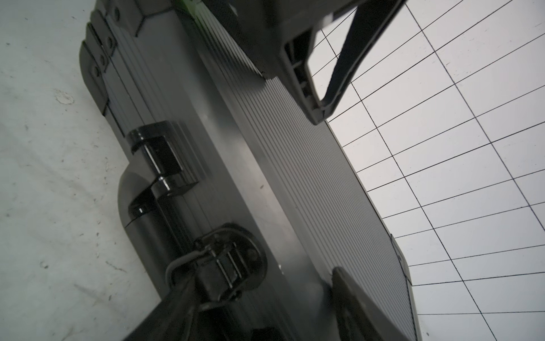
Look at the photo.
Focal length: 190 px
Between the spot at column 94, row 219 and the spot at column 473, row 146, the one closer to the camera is the spot at column 94, row 219.
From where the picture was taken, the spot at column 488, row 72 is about 38.5 centimeters away.
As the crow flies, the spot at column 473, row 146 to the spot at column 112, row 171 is 63.1 centimeters.
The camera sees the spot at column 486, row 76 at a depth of 38.7 centimeters.
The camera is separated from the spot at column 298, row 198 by 11.7 centimeters.
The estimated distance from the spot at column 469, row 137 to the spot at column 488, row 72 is 12.2 centimeters.
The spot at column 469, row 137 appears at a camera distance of 41.6 centimeters.
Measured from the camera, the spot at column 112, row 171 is 13.8 centimeters away.
